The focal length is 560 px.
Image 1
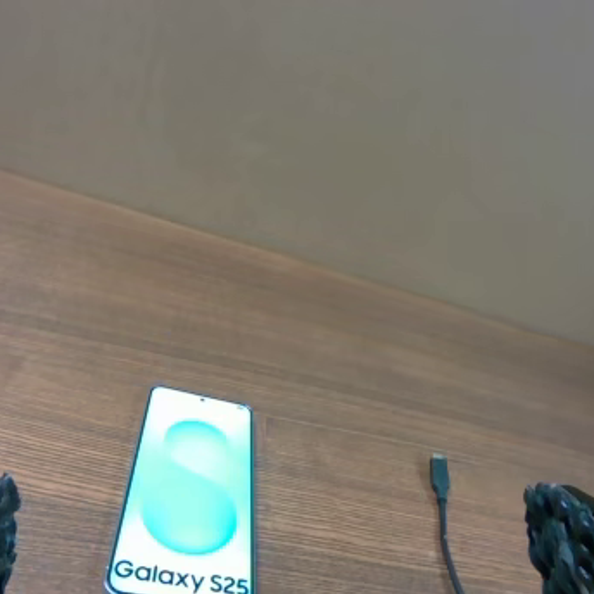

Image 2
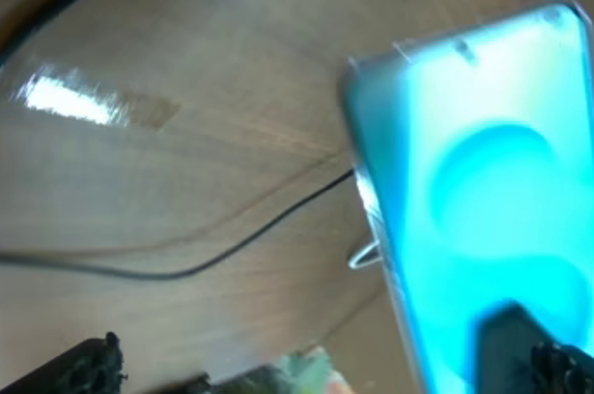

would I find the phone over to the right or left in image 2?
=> Right
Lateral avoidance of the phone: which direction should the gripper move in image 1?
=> Right
